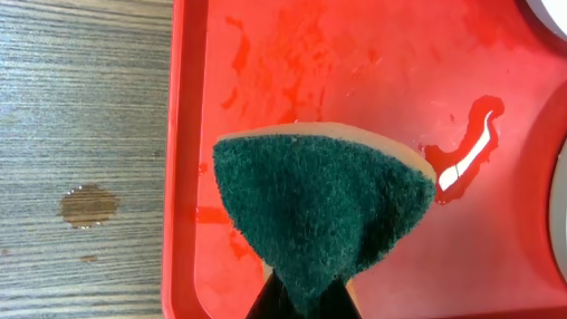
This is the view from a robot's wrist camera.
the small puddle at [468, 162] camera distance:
20.7 centimeters
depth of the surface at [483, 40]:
20.2 centimeters
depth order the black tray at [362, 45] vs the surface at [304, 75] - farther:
black tray not visible
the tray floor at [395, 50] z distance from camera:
19.1 centimeters
